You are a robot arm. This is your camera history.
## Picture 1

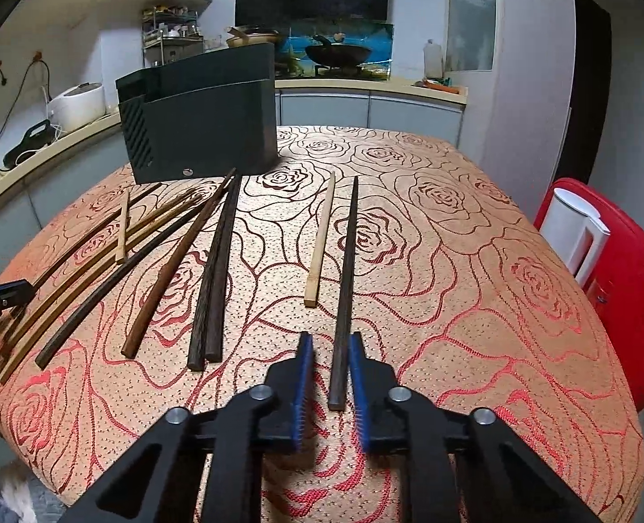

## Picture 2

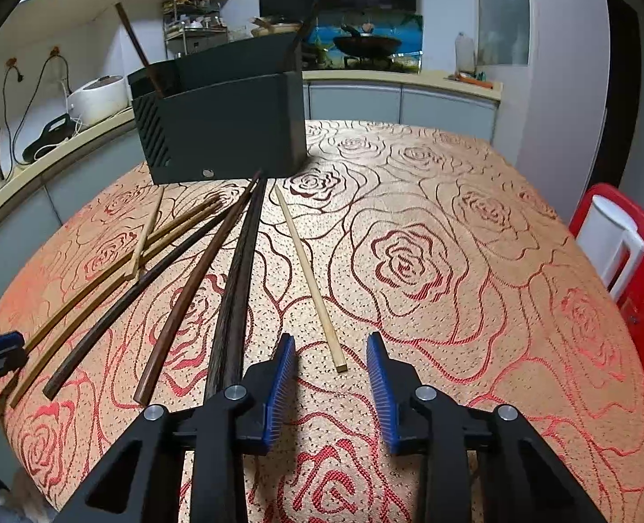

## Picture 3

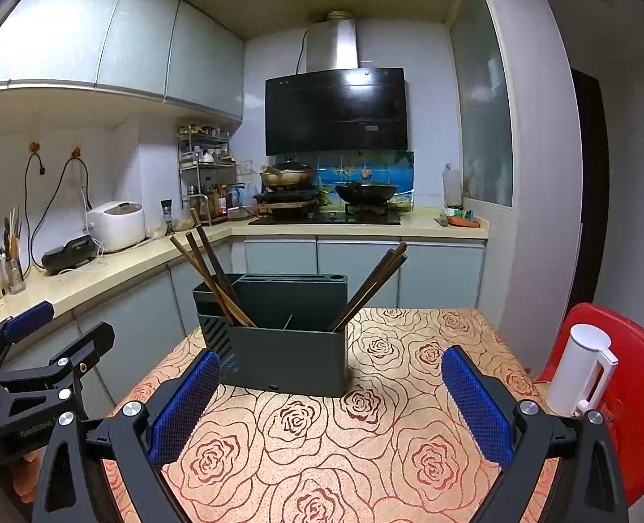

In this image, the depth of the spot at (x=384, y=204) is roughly 1378 mm.
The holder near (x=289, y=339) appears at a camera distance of 343 mm.
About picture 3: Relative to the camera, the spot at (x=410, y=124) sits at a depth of 1467 mm.
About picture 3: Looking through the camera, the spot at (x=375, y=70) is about 1304 mm away.
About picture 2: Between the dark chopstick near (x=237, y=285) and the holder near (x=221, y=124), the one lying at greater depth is the holder.
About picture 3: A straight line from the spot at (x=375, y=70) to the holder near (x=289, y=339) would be 1584 mm long.
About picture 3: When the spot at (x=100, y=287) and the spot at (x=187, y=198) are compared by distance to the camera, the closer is the spot at (x=100, y=287).
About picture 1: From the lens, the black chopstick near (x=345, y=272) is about 173 mm away.
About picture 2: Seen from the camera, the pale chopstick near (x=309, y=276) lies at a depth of 166 mm.
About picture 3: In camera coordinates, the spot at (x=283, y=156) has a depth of 1671 mm.
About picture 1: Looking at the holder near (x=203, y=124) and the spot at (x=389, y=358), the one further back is the holder near (x=203, y=124).
